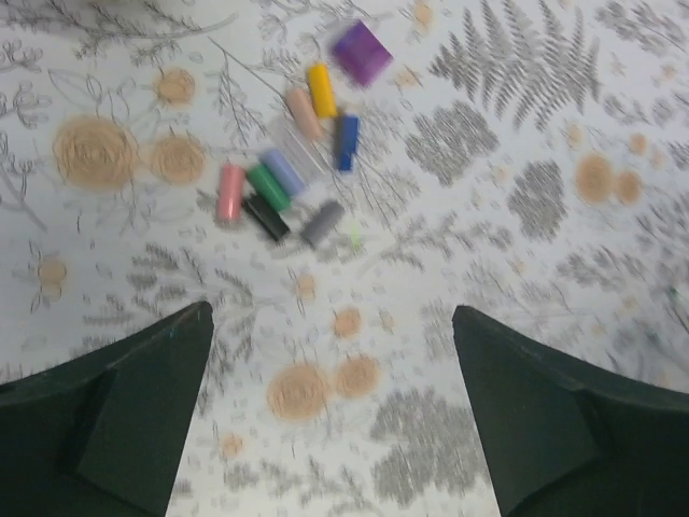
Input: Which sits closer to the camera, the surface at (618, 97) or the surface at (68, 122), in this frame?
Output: the surface at (68, 122)
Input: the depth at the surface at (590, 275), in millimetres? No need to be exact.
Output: around 351 mm
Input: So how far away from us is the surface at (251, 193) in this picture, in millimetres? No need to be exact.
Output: around 249 mm
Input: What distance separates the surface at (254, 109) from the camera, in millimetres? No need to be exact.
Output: around 246 mm
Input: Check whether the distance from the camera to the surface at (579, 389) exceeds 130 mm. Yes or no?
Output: no
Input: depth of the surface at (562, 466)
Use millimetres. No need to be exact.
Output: around 79 mm
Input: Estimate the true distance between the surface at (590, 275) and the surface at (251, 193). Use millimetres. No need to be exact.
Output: around 287 mm
